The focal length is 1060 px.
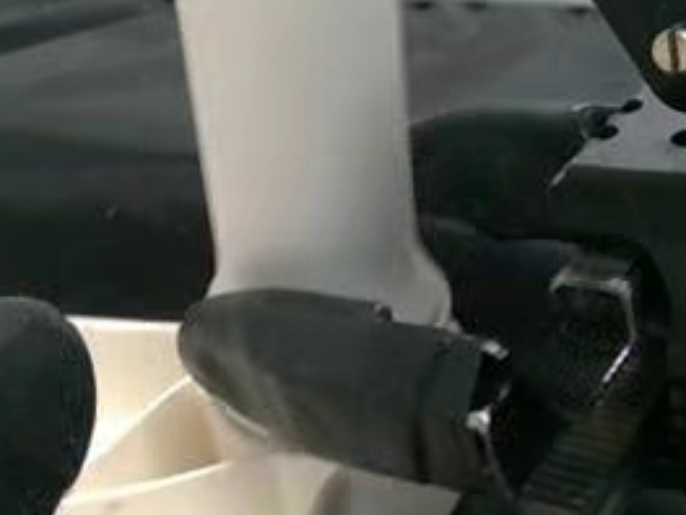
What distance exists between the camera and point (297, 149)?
14.9 cm

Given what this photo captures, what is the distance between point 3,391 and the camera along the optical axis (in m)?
0.081

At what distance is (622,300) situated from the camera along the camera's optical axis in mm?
141

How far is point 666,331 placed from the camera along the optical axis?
5.71 inches

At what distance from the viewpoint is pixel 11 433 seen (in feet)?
0.259

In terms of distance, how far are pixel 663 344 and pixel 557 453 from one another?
23 millimetres

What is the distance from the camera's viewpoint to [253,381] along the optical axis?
0.502 feet

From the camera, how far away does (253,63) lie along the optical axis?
0.145m

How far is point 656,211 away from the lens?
0.454ft

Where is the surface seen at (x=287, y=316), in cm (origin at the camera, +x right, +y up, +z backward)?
(-0.8, -0.8, -15.1)

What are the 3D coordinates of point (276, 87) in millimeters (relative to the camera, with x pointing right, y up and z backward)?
(-9, 24, -146)

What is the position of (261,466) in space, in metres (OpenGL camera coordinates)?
(-0.014, -0.037, -0.184)

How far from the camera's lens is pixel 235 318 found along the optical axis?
15.6 centimetres
